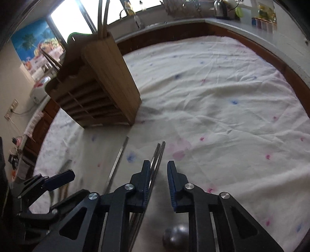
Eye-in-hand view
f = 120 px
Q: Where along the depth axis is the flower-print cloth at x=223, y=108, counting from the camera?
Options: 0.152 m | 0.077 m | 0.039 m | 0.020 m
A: 0.152 m
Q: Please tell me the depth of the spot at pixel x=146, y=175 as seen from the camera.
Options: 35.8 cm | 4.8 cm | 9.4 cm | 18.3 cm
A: 9.4 cm
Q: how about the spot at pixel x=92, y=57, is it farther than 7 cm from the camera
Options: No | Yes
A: Yes
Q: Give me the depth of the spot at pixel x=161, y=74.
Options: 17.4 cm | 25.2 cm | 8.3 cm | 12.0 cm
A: 25.2 cm
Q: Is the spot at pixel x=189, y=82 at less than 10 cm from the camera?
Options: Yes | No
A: No
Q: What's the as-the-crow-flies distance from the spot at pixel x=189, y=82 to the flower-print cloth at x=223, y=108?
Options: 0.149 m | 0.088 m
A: 0.088 m
